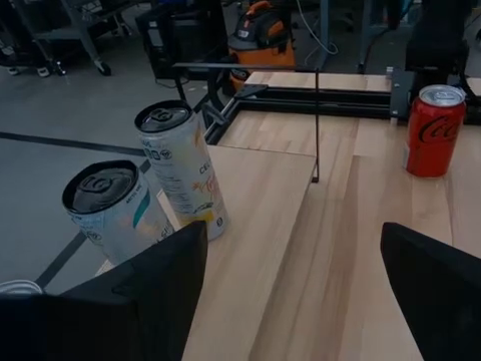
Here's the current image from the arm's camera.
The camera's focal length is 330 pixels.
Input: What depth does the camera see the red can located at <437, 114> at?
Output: 40.7 centimeters
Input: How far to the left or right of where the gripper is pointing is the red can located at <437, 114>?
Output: right 19.5 centimeters
